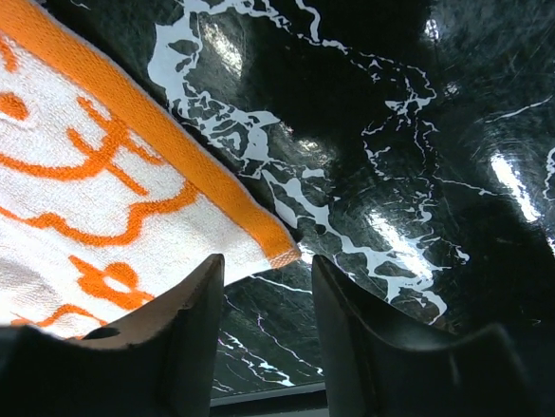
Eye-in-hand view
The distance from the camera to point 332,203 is 138mm.
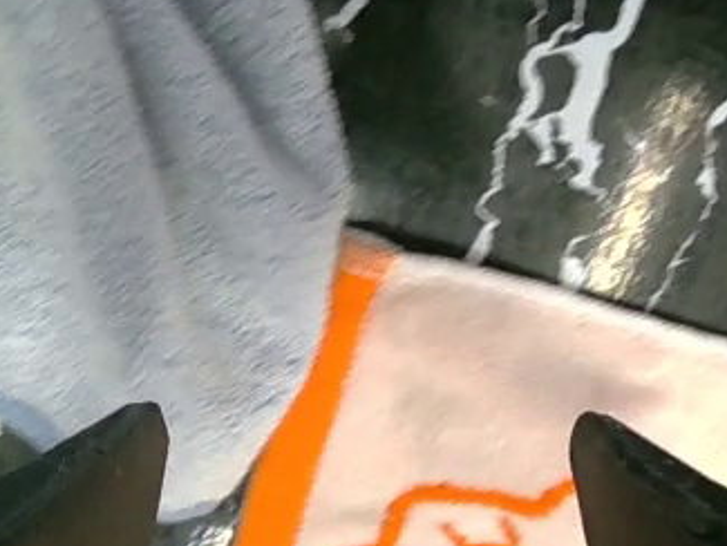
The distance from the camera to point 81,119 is 151mm.
